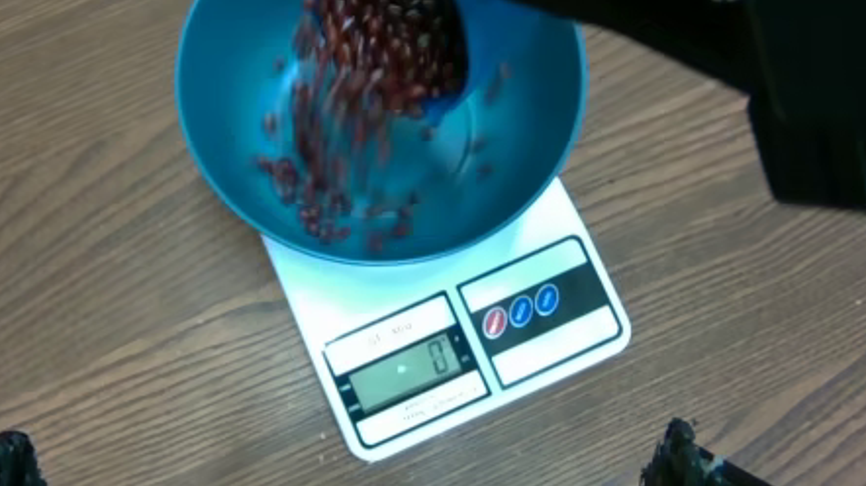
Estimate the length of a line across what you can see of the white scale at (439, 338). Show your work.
Real size: about 15.2 cm
Opposite edges: (310, 354), (588, 236)
Size in the image = sqrt((588 - 310)^2 + (354 - 236)^2) = 302 px
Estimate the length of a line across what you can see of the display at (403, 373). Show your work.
Real size: about 5.2 cm
Opposite edges: (358, 394), (454, 351)
Size in the image = sqrt((454 - 358)^2 + (394 - 351)^2) = 105 px
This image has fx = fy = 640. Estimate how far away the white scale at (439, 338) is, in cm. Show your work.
Depth = focal length * real size / size in the image = 640 * 15.2 / 302 = 32.2 cm
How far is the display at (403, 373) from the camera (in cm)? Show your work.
Depth = focal length * real size / size in the image = 640 * 5.2 / 105 = 31.7 cm
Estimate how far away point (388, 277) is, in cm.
32.0
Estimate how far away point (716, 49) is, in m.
0.108
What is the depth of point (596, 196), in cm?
35.0
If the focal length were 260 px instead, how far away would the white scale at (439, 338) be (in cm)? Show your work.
Depth = focal length * real size / size in the image = 260 * 15.2 / 302 = 13.1 cm
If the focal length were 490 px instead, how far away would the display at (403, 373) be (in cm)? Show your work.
Depth = focal length * real size / size in the image = 490 * 5.2 / 105 = 24.3 cm
